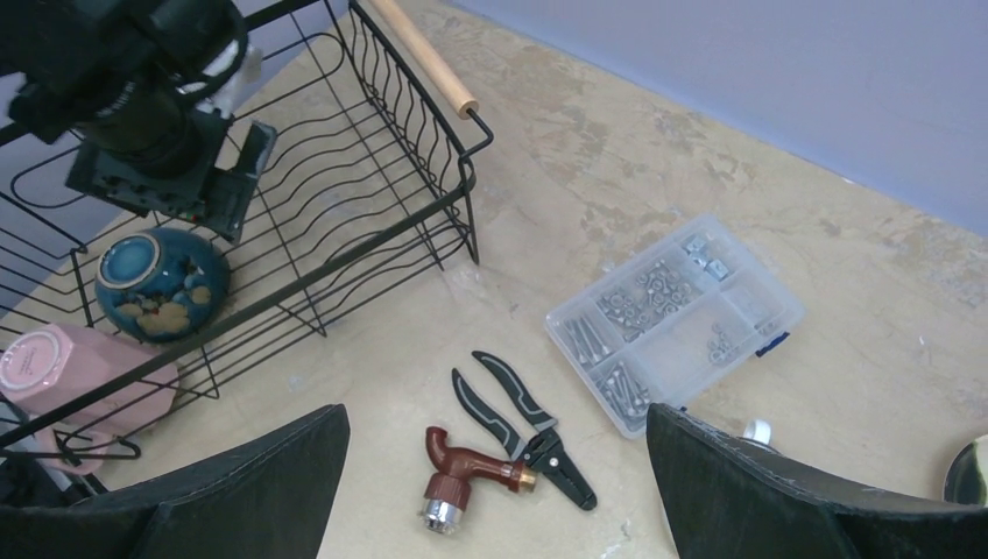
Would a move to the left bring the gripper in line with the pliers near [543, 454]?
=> No.
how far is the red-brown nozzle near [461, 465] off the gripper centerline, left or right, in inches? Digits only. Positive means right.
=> -1.3
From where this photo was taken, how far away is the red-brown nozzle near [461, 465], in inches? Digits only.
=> 17.3
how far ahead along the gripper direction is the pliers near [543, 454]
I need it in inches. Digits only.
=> 5.9
